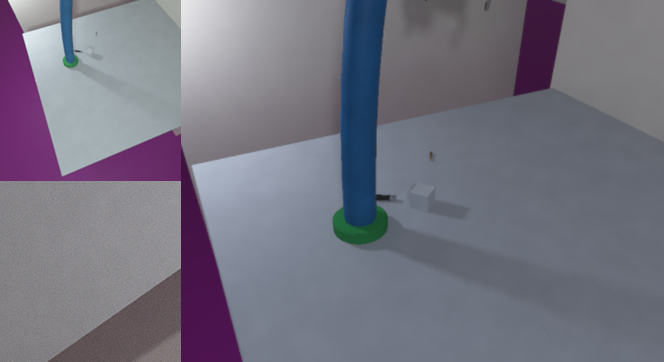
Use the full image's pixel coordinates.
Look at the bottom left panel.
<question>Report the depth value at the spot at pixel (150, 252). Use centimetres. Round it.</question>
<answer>It's 42 centimetres away.</answer>
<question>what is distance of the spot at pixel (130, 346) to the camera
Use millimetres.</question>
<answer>707 millimetres or so.</answer>
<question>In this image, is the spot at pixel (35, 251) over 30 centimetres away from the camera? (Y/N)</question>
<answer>Y</answer>
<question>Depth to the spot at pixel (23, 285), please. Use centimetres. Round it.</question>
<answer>I'd estimate 44 centimetres.</answer>
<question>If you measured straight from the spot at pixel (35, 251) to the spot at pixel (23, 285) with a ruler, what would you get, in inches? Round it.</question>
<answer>Best guess: 2 inches.</answer>
